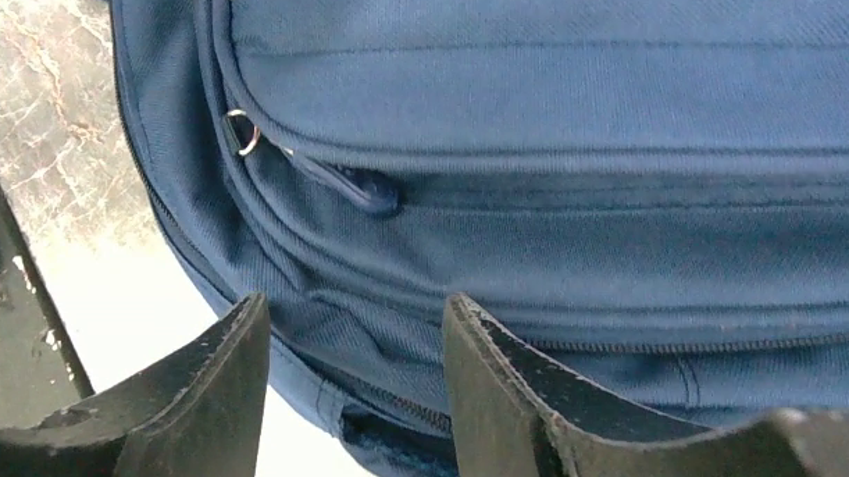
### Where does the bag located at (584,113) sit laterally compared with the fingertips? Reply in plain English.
5.2 centimetres to the right to line up with the bag.

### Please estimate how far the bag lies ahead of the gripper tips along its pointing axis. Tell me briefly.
Roughly 2.7 centimetres ahead of the tips.

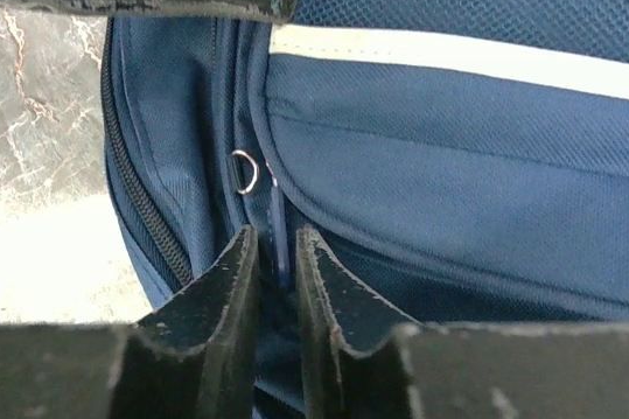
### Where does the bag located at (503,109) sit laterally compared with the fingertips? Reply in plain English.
5.7 centimetres to the right to line up with the bag.

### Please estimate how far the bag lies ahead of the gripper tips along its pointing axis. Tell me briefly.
Roughly 1.2 centimetres ahead of the tips.

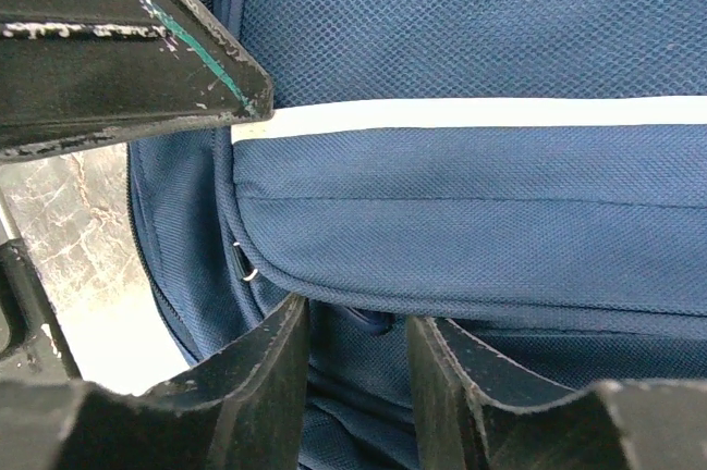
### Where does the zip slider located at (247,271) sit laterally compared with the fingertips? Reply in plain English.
3.4 centimetres to the left to line up with the zip slider located at (247,271).

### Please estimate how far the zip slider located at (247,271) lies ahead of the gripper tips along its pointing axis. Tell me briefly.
Roughly 0.5 centimetres ahead of the tips.

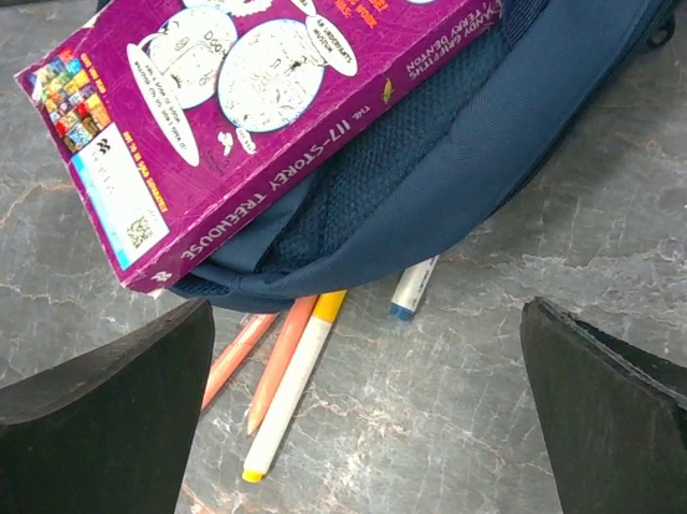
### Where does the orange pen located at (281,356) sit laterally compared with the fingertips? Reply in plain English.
4.8 centimetres to the left to line up with the orange pen located at (281,356).

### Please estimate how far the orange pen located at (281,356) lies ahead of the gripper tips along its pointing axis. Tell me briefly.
Roughly 5.7 centimetres ahead of the tips.

